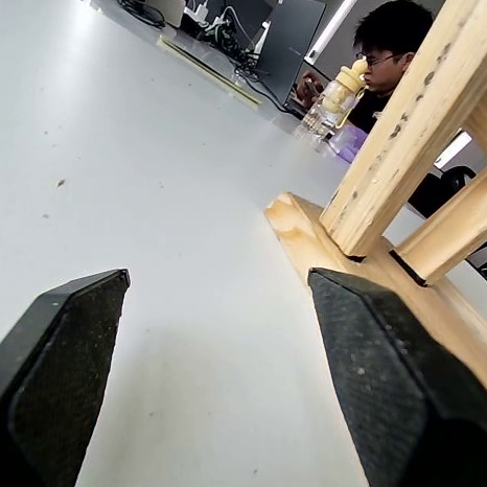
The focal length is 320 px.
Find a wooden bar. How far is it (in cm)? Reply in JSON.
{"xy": [482, 22], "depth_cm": 14.9}
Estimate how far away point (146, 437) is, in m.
0.083
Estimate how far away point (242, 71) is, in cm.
95.9
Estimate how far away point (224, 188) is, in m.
0.231
